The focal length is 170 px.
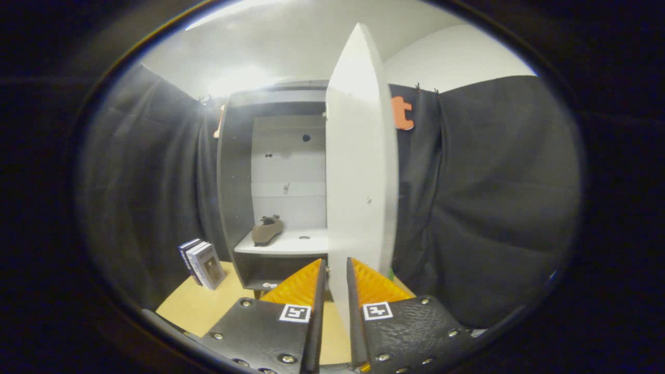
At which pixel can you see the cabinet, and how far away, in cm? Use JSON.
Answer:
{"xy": [236, 208], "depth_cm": 54.4}

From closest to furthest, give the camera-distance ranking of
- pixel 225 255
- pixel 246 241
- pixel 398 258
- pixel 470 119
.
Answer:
pixel 246 241
pixel 470 119
pixel 225 255
pixel 398 258

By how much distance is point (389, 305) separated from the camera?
0.063 meters

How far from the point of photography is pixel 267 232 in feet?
1.752

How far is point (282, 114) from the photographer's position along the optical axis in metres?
0.692

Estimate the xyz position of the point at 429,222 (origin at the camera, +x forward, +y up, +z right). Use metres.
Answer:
(1.053, -0.227, 0.646)

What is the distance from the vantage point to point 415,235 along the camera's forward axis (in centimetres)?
107.1

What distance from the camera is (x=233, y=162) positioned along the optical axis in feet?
1.693

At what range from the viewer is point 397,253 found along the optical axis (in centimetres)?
108.6

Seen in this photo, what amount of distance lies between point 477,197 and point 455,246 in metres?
0.377

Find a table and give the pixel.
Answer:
(202, 306)

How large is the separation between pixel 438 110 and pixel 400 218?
90.9 centimetres

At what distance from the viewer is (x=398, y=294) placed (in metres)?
0.079

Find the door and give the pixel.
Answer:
(358, 182)

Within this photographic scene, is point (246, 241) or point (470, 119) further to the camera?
point (470, 119)

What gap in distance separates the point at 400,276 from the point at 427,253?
0.980 feet

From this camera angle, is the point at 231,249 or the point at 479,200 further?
the point at 479,200

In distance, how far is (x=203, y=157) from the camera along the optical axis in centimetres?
85.5

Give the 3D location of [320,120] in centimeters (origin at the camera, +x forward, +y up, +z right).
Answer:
(76.4, 41.5, -8.2)

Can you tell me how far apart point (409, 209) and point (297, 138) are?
81.1 centimetres
